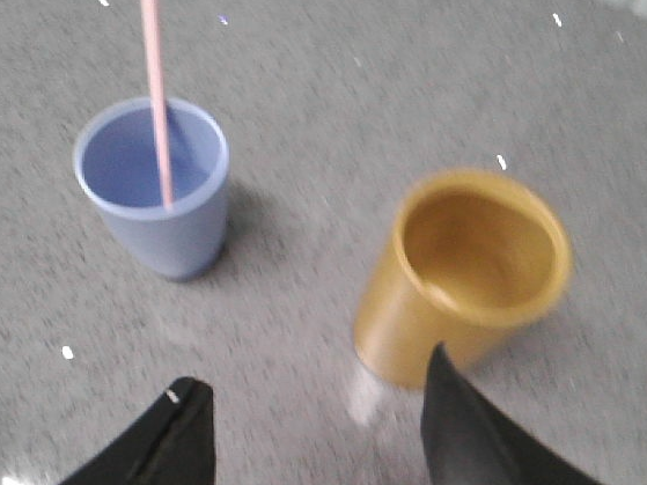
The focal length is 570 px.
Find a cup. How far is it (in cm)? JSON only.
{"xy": [177, 240], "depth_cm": 31.7}
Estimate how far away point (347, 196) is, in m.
0.429
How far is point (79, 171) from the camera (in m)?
0.292
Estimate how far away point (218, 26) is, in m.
0.504
